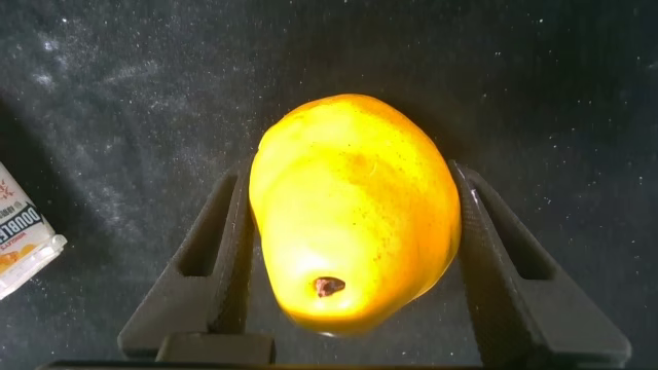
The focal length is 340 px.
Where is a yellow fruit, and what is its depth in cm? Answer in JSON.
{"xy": [355, 199], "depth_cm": 7.9}
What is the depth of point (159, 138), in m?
0.121
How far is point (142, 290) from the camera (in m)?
0.154
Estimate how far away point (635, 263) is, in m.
0.143
